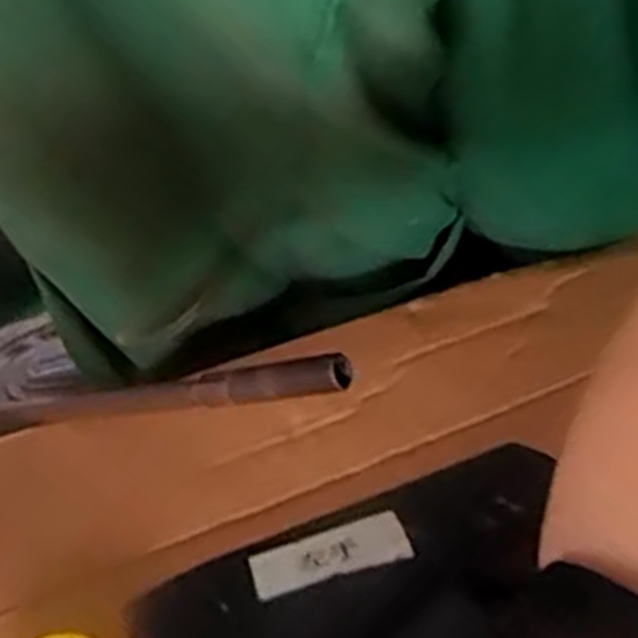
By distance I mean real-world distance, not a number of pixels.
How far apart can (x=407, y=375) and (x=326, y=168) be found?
0.259 feet

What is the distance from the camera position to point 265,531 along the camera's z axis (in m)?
0.318

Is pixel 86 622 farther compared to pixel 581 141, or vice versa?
pixel 581 141

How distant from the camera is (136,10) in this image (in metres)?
0.246

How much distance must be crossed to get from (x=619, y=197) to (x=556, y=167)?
0.032 meters

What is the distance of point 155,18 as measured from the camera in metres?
0.247

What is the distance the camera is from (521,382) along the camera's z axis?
34.8 centimetres

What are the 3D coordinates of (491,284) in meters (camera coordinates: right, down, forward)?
(0.064, -0.013, 0.375)

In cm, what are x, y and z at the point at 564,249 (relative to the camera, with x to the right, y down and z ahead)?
(9.6, -2.8, 39.7)

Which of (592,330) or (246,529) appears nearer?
(246,529)

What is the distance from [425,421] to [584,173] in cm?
10.9

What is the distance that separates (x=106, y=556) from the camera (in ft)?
1.036

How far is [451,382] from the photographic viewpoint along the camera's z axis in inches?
13.73

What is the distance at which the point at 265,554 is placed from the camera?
15.3 cm

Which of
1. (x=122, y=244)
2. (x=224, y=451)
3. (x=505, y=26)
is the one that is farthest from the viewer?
(x=224, y=451)

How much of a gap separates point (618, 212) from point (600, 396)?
0.873ft

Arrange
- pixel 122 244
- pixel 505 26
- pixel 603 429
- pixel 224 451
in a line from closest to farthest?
1. pixel 603 429
2. pixel 505 26
3. pixel 122 244
4. pixel 224 451

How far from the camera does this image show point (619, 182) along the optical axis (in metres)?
0.369

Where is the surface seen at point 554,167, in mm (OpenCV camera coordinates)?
(84, -55, 361)

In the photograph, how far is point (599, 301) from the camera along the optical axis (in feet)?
1.217

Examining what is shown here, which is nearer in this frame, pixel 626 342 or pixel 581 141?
pixel 626 342

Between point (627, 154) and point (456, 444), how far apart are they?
118 mm

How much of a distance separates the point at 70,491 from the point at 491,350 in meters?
0.154
